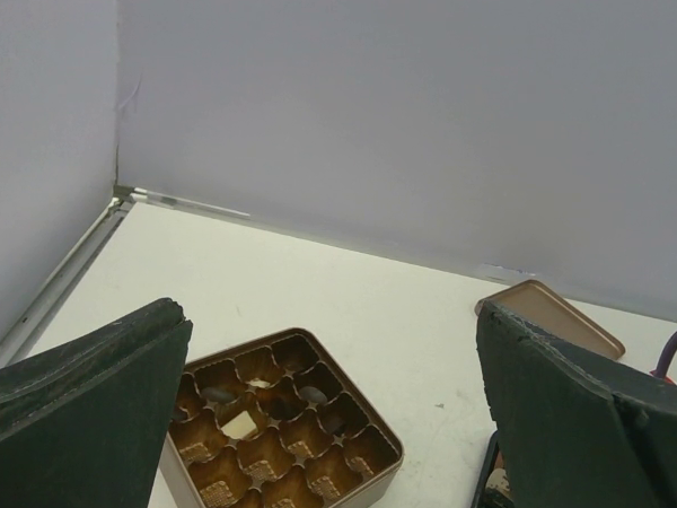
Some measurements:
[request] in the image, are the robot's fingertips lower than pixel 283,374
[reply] No.
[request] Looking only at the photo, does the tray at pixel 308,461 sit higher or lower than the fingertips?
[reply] Lower.
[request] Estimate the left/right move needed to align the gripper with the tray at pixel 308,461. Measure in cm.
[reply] Left by 2.6 cm.
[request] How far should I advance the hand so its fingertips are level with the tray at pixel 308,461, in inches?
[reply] Roughly 1.9 in.
